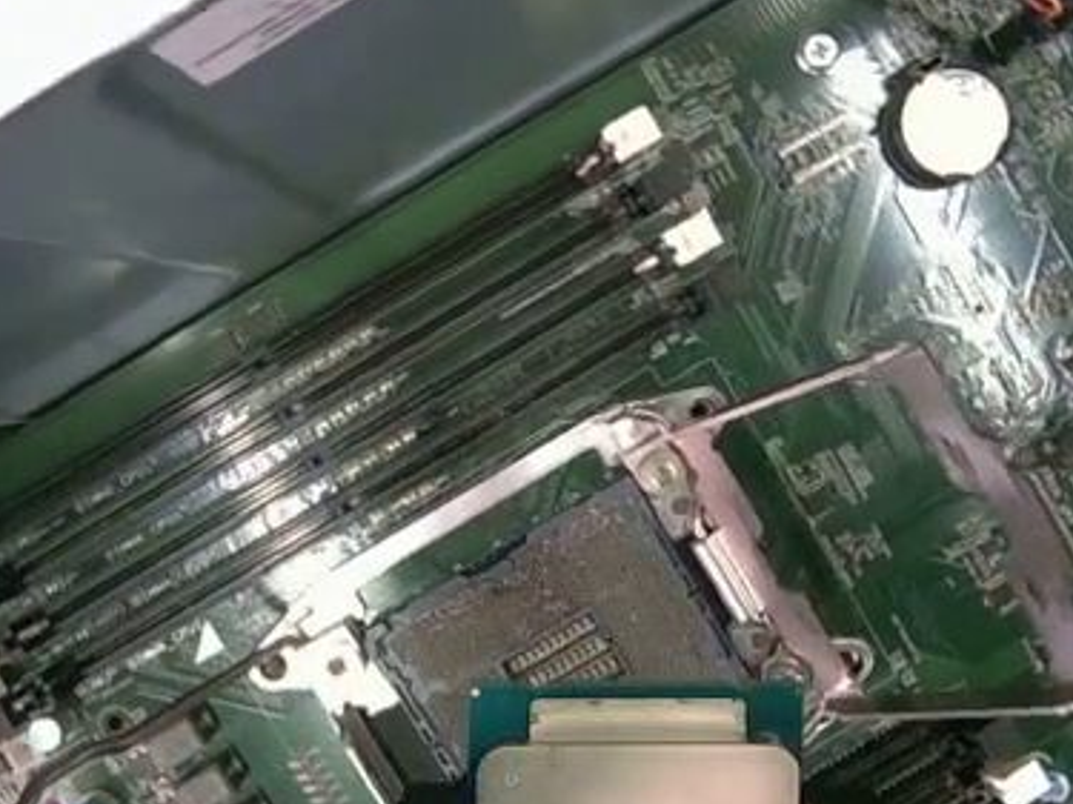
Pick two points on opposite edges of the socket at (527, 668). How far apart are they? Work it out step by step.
Physical size ≈ 5.7 cm
Opposite edges: (429, 730), (685, 572)
Size in the image = √((685 − 429)² + (730 − 572)²) = 301 px
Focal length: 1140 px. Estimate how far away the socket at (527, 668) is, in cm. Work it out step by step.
Depth = focal length × physical size ÷ size in the image = 1140 × 5.7 ÷ 301 = 21.6 cm
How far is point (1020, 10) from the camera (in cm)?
20.9
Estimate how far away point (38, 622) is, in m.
0.210
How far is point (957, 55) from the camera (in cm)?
21.4
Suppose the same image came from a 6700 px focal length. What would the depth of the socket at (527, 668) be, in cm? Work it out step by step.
Depth = focal length × physical size ÷ size in the image = 6700 × 5.7 ÷ 301 = 126.9 cm
